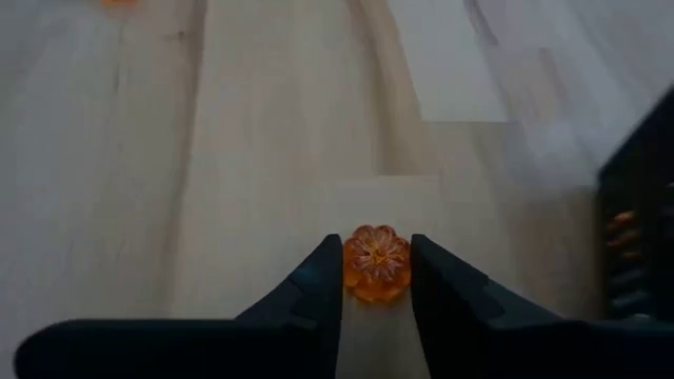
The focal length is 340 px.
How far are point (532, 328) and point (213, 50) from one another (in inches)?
6.07

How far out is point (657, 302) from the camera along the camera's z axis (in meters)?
0.09

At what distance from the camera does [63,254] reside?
102 millimetres

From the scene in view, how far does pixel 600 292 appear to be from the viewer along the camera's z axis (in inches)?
4.60

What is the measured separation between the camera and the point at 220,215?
4.47 inches

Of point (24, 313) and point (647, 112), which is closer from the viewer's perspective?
point (24, 313)

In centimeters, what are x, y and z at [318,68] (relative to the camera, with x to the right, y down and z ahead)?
(-0.9, -5.4, 15.1)

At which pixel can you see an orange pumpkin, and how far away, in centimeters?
[377,262], 10.7 centimeters

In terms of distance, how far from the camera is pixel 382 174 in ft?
0.42

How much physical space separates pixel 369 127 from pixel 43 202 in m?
0.12

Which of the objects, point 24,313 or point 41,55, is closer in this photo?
point 24,313

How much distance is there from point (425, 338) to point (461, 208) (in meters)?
0.06

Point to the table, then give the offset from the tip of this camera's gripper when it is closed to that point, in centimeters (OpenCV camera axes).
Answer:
[211,158], offset (-5.7, -3.1, 1.4)

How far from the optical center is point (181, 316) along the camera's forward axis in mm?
98

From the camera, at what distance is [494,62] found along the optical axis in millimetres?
169

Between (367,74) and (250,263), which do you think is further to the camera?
(367,74)

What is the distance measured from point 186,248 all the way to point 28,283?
0.04 m

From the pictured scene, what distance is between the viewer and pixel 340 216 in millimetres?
119

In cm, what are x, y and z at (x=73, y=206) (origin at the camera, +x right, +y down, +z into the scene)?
(-8.6, 0.5, 10.9)
